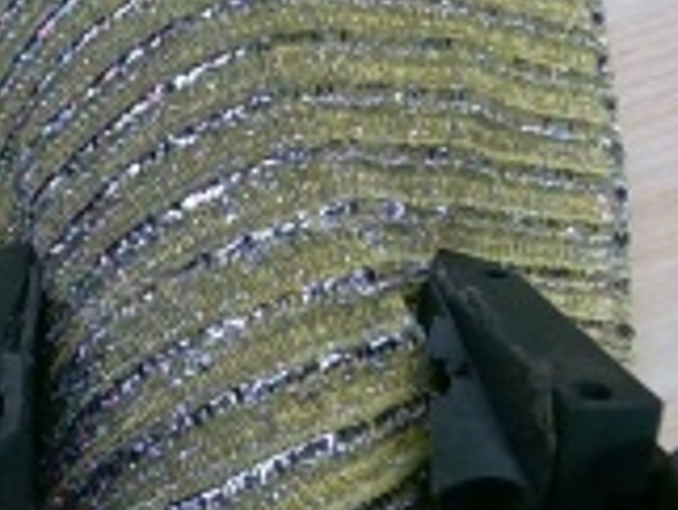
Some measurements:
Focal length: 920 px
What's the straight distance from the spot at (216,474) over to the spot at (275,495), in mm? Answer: 5 millimeters
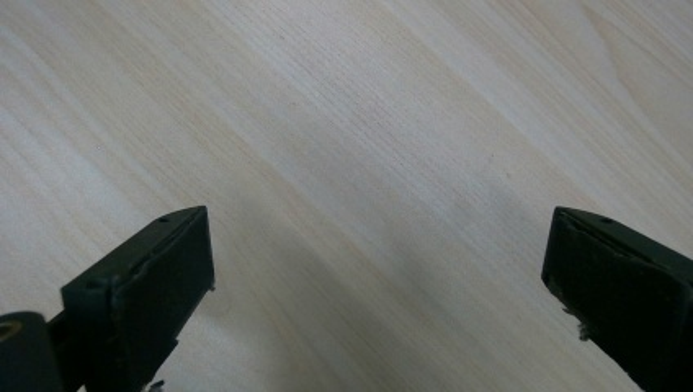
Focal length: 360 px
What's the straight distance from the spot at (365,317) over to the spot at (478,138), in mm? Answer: 82 millimeters
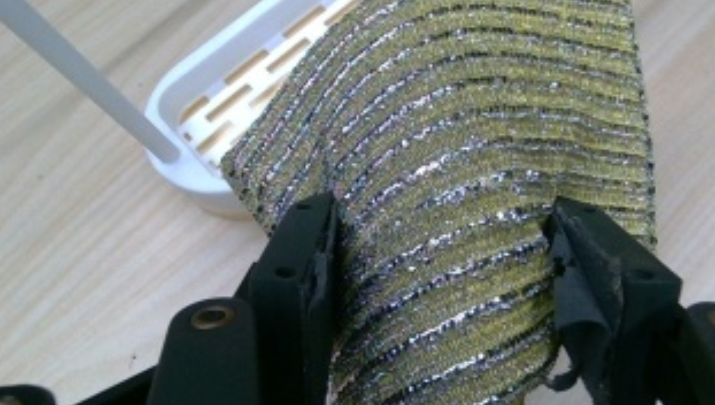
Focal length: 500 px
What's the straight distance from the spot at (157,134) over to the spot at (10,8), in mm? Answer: 59 millimeters
